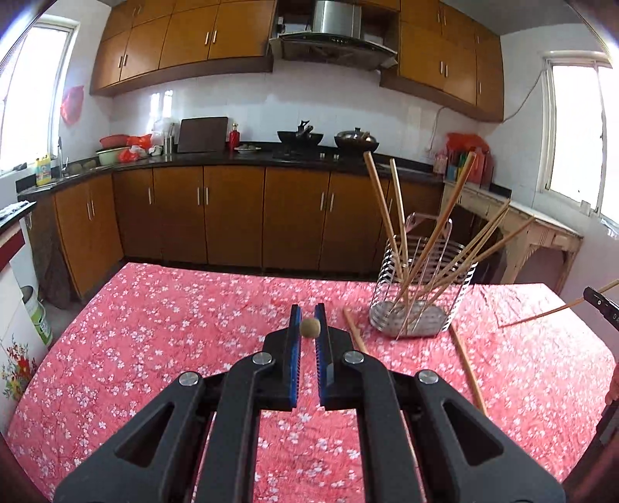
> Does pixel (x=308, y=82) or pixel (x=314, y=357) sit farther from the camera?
Pixel (x=308, y=82).
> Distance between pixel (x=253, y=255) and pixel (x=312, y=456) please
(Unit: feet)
About 4.8 feet.
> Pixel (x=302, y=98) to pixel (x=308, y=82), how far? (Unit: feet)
About 0.5 feet.
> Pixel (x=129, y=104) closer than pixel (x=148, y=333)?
No.
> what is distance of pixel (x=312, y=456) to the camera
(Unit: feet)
About 0.5 feet.
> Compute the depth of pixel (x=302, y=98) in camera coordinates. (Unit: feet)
About 5.3 feet.
